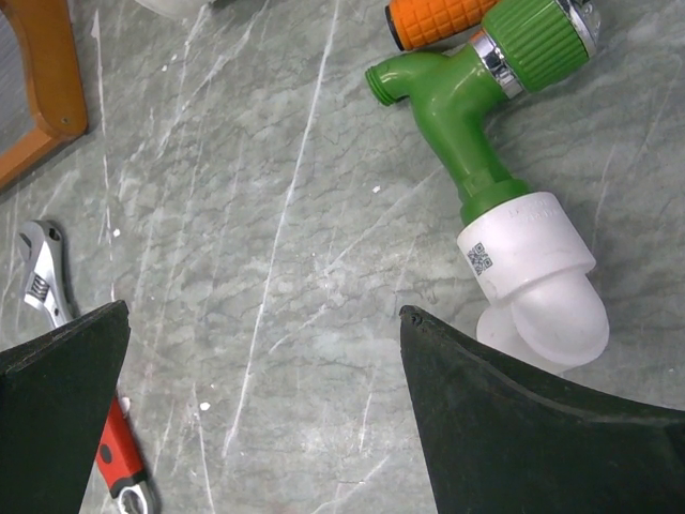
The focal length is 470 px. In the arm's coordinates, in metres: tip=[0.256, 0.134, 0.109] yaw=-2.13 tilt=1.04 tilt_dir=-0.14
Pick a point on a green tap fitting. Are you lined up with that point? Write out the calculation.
Green tap fitting: pixel (532, 43)
Going straight down, the gripper lands at: (383, 298)
Error right in the image: about 0.073 m
Error up in the image: about 0.095 m
Image right, in the arm's axes = (cos(yaw), sin(yaw)) = (cos(-2.13), sin(-2.13)) = (-0.531, -0.848)
Image up, in the arm's axes = (-sin(yaw), cos(yaw)) = (0.848, -0.531)
Move = error right * image right + error up * image up = 0.073 * (-0.531, -0.848) + 0.095 * (0.848, -0.531) = (0.042, -0.112) m
Goal = tip + move = (0.256, 0.134) + (0.042, -0.112) = (0.298, 0.022) m
Length of the move = sqrt(0.042^2 + (-0.112)^2) = 0.120 m
Lined up (within 0.02 m)? 0.120 >= 0.02, so no
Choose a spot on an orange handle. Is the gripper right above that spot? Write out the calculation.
Orange handle: pixel (120, 465)
Going straight down, the gripper lands at: (383, 298)
Error right in the image: about -0.187 m
Error up in the image: about -0.120 m
Image right, in the arm's axes = (cos(yaw), sin(yaw)) = (cos(-2.13), sin(-2.13)) = (-0.531, -0.848)
Image up, in the arm's axes = (-sin(yaw), cos(yaw)) = (0.848, -0.531)
Move = error right * image right + error up * image up = -0.187 * (-0.531, -0.848) + (-0.120) * (0.848, -0.531) = (-0.002, 0.222) m
Goal = tip + move = (0.256, 0.134) + (-0.002, 0.222) = (0.254, 0.356) m
Length of the move = sqrt((-0.002)^2 + 0.222^2) = 0.222 m
Lined up (within 0.02 m)? 0.222 >= 0.02, so no
